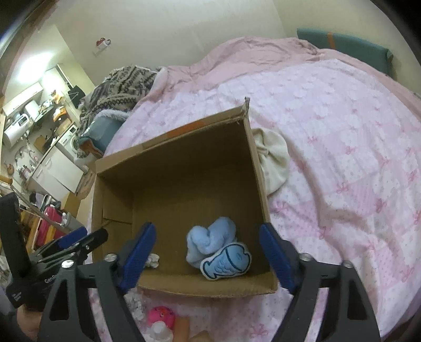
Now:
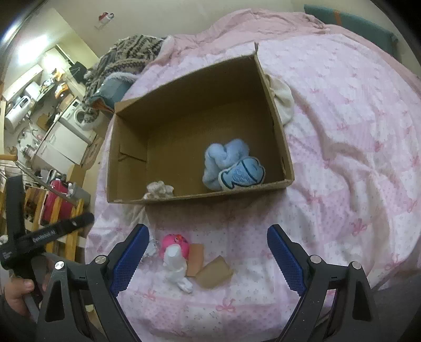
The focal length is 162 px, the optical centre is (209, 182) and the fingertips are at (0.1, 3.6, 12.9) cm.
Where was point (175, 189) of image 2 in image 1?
[161, 259]
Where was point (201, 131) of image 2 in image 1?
[187, 200]
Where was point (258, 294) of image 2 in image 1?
out of view
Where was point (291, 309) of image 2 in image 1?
out of view
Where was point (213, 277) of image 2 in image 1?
out of view
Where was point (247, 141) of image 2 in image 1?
[234, 219]
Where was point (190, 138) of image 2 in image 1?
[175, 206]
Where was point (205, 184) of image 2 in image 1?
[188, 262]
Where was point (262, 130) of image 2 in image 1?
[252, 203]
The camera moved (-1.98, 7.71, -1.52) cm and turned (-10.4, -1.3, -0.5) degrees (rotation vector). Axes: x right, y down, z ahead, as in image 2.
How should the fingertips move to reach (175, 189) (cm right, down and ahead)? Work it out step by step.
In image 1: (161, 259)
Lens distortion: too large to triangulate
Estimated depth ≈ 30.3 cm
Right of the camera = (x - centre x) * depth / focal length = (175 - 209) * 30.3 / 162 = -6.4 cm
Down from the camera = (y - centre y) * depth / focal length = (189 - 182) * 30.3 / 162 = 1.3 cm
Offset = (right, down, depth) - fingertips = (-6.4, 1.3, 30.3) - (0.1, 3.6, 12.9) = (-6.5, -2.3, 17.4) cm
Would the fingertips close on that exact spot? no
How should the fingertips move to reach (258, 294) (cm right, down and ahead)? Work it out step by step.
In image 1: out of view, so can't triangulate
Estimated depth ≈ 15.2 cm
Right of the camera ≈ 5.9 cm
Down from the camera ≈ 13.3 cm
Offset = (right, down, depth) - fingertips = (5.9, 13.3, 15.2) - (0.1, 3.6, 12.9) = (5.8, 9.7, 2.3) cm
Would the fingertips close on that exact spot? no
